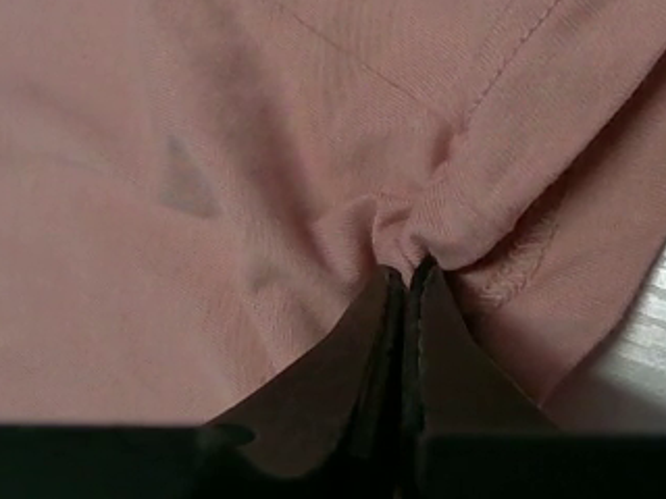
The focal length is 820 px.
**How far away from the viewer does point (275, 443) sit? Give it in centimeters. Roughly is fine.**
Estimated at 7 centimeters.

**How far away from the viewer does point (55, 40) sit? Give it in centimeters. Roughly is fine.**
Estimated at 22 centimeters.

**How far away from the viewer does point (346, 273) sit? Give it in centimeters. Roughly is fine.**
Estimated at 16 centimeters.

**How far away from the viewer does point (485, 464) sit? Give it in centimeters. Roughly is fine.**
Estimated at 3 centimeters.

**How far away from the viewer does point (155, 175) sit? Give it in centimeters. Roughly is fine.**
Estimated at 19 centimeters.

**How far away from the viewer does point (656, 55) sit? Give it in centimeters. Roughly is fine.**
Estimated at 13 centimeters.

